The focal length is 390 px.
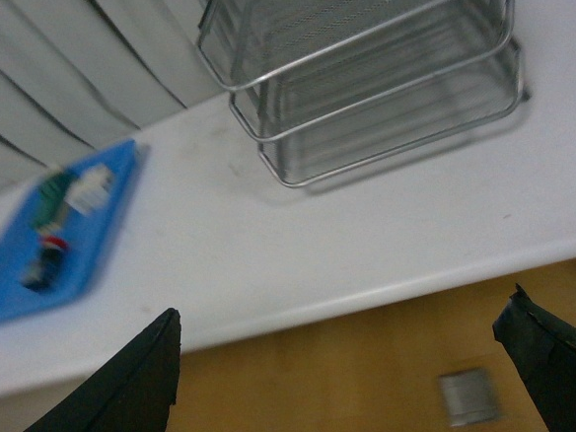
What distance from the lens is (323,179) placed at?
0.470 metres

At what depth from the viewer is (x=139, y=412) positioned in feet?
0.254

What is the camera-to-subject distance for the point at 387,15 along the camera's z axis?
0.315 m

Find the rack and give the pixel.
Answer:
[372,79]

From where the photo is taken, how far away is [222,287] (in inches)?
16.86

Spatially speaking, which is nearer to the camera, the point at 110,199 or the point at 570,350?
the point at 570,350

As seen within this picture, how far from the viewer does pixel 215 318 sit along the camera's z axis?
0.404 m

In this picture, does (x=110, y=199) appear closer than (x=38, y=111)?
Yes

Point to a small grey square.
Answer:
[469, 396]

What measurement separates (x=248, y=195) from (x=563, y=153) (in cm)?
34.7

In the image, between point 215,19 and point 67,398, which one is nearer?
point 67,398

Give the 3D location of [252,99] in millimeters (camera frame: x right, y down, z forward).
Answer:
(-40, -134, 454)

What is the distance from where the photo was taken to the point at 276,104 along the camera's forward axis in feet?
1.648

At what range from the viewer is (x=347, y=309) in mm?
353

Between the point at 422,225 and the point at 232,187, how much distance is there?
0.264m

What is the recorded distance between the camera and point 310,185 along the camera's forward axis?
18.75 inches

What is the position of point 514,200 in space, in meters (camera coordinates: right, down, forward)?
(0.207, -0.014, 0.354)

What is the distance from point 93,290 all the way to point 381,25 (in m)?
0.466

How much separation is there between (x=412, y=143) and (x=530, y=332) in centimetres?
38.3
